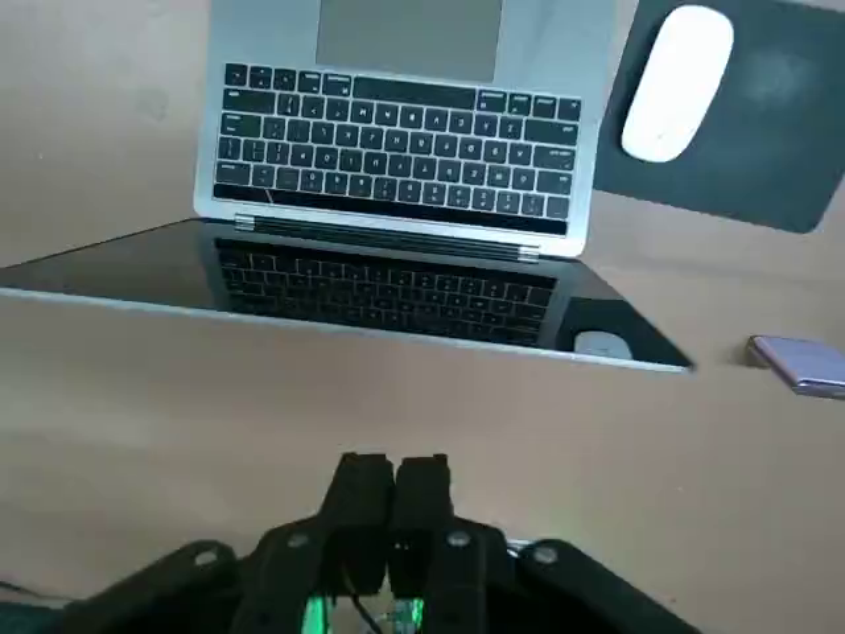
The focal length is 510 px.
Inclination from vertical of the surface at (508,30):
71 degrees
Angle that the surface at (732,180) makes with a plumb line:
89 degrees
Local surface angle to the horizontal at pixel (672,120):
8 degrees
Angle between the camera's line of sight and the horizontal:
66 degrees
